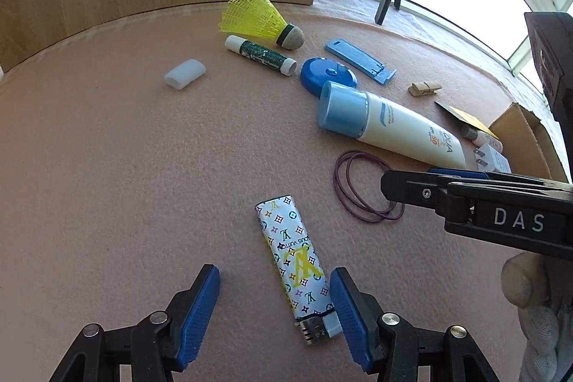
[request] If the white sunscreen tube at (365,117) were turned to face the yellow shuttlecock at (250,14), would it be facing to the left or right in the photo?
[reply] Left
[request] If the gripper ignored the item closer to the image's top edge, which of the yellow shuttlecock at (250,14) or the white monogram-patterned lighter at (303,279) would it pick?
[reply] The white monogram-patterned lighter
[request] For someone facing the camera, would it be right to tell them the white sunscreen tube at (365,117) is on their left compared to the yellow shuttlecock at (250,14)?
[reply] Yes
